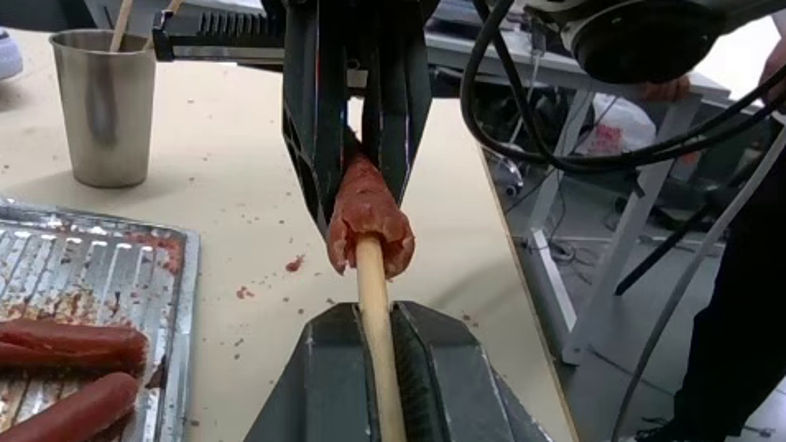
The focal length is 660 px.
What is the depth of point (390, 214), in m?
0.124
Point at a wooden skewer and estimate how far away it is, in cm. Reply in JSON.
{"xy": [395, 431], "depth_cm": 7.8}
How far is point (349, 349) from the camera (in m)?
0.078
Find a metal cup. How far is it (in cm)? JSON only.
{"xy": [106, 104], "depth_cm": 39.7}
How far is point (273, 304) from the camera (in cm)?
32.5
